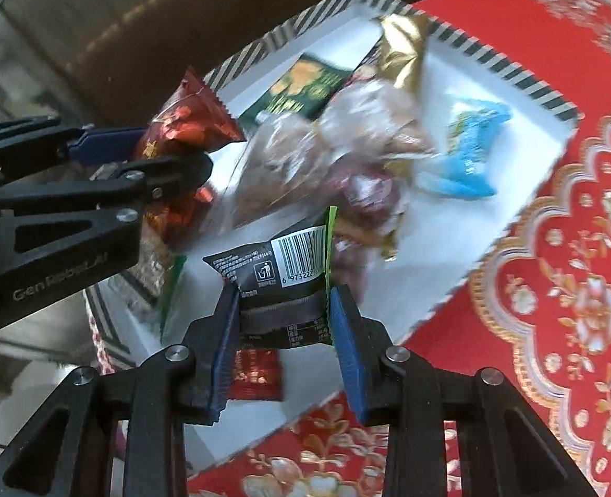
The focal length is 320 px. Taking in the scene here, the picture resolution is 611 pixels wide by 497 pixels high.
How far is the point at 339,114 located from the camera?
146mm

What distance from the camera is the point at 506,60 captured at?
16.0 cm

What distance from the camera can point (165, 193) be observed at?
0.126 m

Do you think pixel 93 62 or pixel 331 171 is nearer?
pixel 331 171

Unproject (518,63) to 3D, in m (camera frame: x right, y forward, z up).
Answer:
(0.192, 0.201, 0.154)

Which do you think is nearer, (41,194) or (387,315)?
(41,194)

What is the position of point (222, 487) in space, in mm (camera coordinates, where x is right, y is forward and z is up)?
(-47, 154, -151)

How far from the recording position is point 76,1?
22.6 cm

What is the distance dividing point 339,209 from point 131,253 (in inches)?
3.68

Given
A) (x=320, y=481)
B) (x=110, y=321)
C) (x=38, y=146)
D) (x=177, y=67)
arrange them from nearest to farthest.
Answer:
(x=38, y=146) < (x=320, y=481) < (x=110, y=321) < (x=177, y=67)

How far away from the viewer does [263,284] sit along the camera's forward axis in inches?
4.70

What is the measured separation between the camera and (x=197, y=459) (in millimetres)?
153

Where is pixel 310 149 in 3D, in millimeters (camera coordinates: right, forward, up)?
(3, 150, 47)

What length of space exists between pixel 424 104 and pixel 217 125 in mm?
151

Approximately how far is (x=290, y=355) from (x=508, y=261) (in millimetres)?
137

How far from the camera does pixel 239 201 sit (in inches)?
6.23

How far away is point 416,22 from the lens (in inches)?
6.93

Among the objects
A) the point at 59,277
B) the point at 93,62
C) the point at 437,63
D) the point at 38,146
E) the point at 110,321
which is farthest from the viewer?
the point at 93,62

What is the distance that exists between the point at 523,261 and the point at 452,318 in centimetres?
5.7

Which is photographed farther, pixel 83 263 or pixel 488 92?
pixel 488 92

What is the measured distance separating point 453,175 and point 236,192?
120mm

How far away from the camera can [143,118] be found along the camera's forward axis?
1.439 ft

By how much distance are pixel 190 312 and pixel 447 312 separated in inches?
6.01
